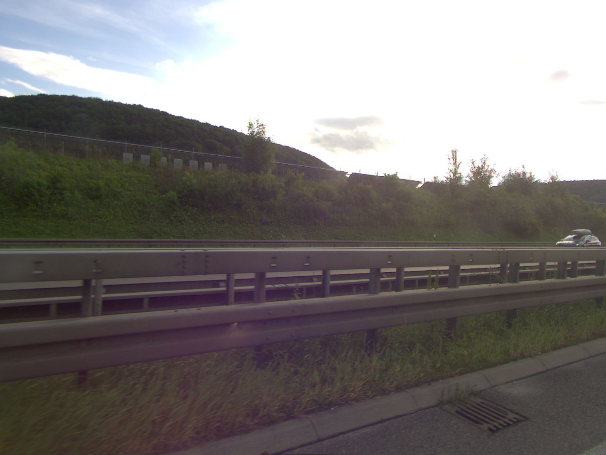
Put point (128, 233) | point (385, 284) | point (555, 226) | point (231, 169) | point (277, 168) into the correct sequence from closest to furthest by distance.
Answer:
point (385, 284)
point (128, 233)
point (231, 169)
point (277, 168)
point (555, 226)

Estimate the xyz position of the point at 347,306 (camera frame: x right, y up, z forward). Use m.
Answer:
(0.40, -0.69, 3.38)

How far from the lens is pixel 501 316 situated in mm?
5278

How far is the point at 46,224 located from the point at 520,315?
23809mm

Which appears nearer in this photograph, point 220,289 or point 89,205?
point 220,289

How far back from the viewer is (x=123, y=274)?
267 cm

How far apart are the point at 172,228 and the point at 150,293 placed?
21.7 m

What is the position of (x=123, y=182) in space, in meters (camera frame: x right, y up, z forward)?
(-12.31, 2.94, 25.93)

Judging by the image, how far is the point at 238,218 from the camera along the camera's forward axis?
27604 millimetres

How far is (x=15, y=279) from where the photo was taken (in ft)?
7.76

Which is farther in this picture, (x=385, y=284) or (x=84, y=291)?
(x=385, y=284)

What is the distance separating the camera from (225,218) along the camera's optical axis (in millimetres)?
27125

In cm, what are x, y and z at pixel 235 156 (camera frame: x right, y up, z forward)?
(-627, 639, 3489)

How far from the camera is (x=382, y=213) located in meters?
34.8

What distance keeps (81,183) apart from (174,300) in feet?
76.3

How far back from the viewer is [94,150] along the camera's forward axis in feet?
99.6

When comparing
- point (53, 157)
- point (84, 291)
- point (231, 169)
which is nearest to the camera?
point (84, 291)

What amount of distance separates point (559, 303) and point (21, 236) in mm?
20662

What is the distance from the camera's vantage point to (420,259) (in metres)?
4.14

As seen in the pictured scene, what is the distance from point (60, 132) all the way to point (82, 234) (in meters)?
11.1

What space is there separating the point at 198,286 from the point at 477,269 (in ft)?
16.5

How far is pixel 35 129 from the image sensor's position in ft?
89.9

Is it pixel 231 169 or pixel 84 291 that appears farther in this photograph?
pixel 231 169
